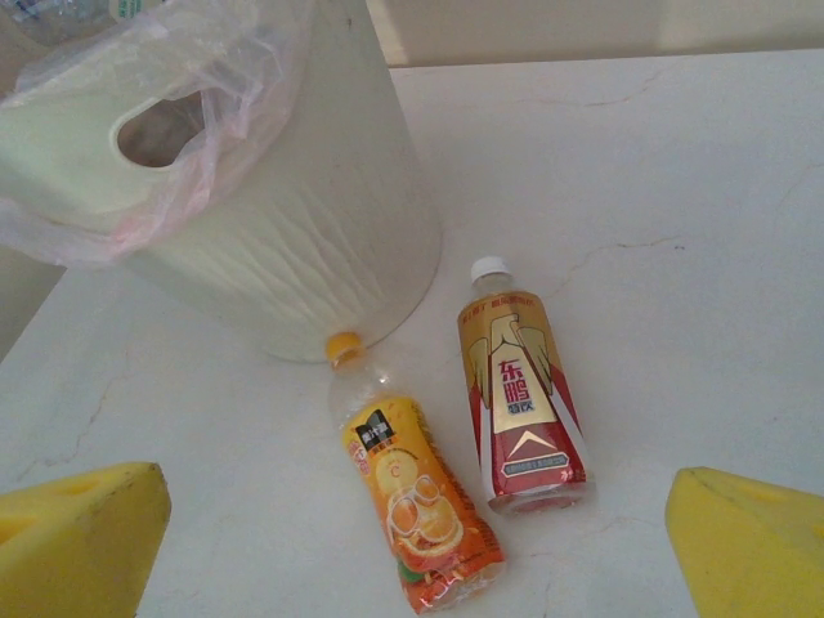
The gold-and-red labelled bottle at x=524, y=419 closer than 10 cm to the fingertips?
Answer:
no
